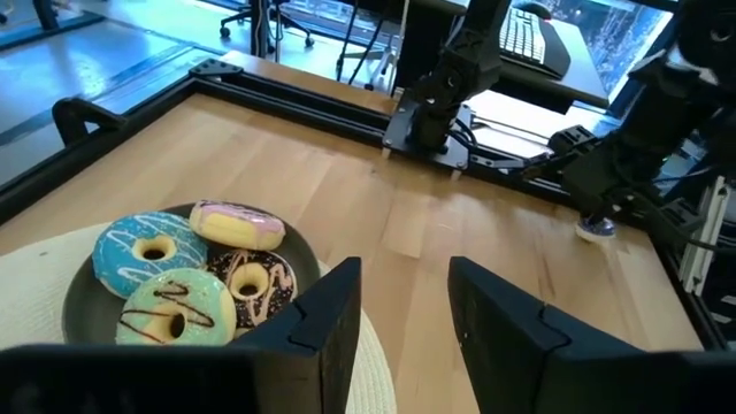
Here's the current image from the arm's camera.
If I poke the dark brown donut seen at (254, 271) on its right side, will it slide toward the centre of the photo?
Options: yes | no
=> no
If the robot shifts sideways to the camera's left, does it go away from or toward the blue donut seen at (150, 245)?
Options: toward | away from
=> toward
